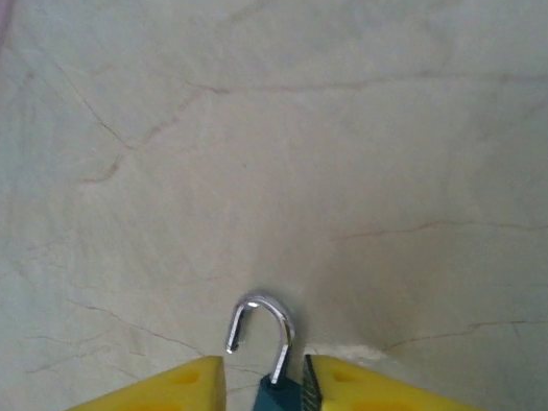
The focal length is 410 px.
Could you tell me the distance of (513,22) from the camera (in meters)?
0.076

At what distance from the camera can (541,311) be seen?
8.1 cm

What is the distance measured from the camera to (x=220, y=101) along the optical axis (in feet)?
0.364

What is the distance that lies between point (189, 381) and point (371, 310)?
0.153ft

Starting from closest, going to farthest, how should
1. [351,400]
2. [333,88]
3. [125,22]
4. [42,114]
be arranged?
1. [351,400]
2. [333,88]
3. [125,22]
4. [42,114]

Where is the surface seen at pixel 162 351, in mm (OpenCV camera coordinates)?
(-40, 52, 142)

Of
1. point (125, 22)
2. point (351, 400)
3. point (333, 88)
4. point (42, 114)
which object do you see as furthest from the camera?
point (42, 114)

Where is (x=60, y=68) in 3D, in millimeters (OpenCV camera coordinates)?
(-76, -48, 143)

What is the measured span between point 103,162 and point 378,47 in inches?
3.83

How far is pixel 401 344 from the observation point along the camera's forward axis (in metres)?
0.097

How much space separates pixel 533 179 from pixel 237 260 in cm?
7.4

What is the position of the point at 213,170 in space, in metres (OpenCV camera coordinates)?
(-0.017, -0.010, 0.116)

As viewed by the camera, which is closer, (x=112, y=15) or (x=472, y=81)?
(x=472, y=81)

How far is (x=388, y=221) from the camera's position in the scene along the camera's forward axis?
0.093m

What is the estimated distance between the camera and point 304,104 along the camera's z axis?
9.9 cm

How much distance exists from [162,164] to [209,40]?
39 millimetres

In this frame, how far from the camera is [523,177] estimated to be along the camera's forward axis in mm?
79

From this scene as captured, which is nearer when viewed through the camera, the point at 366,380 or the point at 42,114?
the point at 366,380

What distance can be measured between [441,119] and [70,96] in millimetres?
122

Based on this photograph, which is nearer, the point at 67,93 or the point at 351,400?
the point at 351,400

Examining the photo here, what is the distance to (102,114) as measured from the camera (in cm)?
13.6

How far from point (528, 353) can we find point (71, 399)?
0.608ft

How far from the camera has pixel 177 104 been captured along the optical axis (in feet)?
0.389
